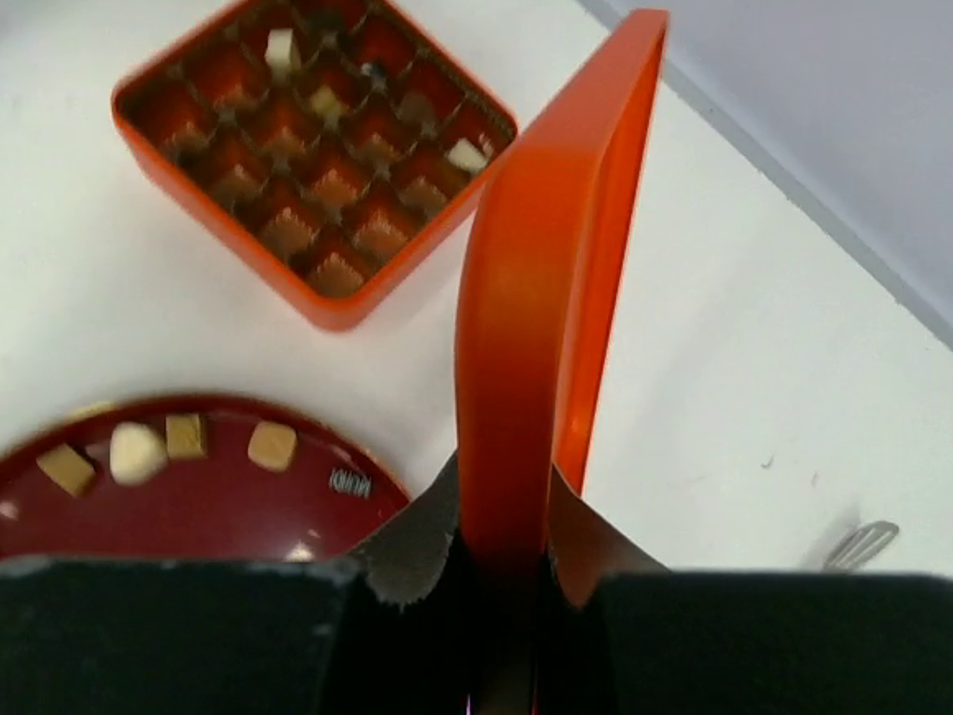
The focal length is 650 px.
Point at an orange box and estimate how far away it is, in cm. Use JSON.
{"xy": [316, 168], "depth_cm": 42.2}
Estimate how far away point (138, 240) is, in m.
0.398
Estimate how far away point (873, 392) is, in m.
0.526
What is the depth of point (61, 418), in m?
0.368
